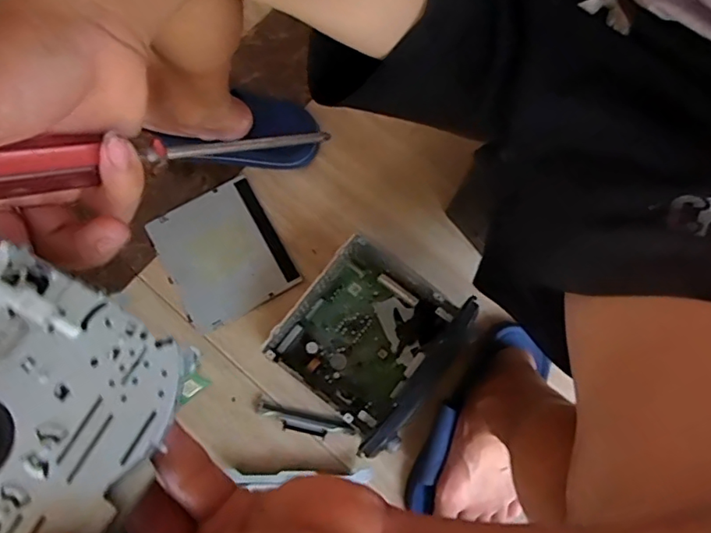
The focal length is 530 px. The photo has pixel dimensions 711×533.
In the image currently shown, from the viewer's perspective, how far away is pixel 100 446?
0.593 ft

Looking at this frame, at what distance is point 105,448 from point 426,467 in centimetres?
51.2

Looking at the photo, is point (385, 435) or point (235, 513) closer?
point (235, 513)

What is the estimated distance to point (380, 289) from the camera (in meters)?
0.704

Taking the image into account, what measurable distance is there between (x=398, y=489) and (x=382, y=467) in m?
0.036

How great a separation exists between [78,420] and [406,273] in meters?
0.494

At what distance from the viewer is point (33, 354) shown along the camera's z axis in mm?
189

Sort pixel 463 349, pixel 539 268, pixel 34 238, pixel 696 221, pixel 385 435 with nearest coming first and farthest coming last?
pixel 34 238
pixel 696 221
pixel 539 268
pixel 385 435
pixel 463 349

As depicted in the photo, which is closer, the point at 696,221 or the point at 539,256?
the point at 696,221

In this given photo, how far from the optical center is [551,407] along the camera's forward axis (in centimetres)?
43.4

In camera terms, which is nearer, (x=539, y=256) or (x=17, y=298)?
(x=17, y=298)

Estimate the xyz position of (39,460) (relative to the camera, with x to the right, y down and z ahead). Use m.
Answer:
(-0.106, 0.065, 0.178)

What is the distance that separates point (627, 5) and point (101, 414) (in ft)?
1.378

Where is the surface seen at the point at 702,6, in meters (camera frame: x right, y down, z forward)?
(0.216, -0.161, 0.330)

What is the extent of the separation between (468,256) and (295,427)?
32.6 cm

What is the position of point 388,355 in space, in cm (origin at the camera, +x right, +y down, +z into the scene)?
(4.3, 11.5, 68.6)

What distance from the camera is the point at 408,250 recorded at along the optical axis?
72.9 cm

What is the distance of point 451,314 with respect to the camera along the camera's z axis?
612mm

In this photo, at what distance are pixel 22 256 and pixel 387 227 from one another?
1.856 ft

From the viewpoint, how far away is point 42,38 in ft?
0.654

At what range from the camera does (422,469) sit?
2.091 feet

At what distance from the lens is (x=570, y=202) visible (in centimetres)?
42.0

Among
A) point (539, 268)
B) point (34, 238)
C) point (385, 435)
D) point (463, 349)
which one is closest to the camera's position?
point (34, 238)
